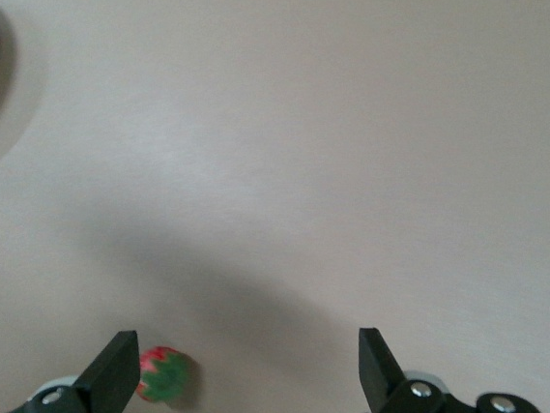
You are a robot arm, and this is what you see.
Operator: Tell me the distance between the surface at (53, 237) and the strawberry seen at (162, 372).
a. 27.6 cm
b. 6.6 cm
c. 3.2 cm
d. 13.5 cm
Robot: d
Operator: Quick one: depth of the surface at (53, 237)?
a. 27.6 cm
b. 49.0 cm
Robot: a
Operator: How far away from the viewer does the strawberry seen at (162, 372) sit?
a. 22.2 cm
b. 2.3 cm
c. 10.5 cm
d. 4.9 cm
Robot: a
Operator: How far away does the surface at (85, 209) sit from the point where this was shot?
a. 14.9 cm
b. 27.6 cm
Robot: b
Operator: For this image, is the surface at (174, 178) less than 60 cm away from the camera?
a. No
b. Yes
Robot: b
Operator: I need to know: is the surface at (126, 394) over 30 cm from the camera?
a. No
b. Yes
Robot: a
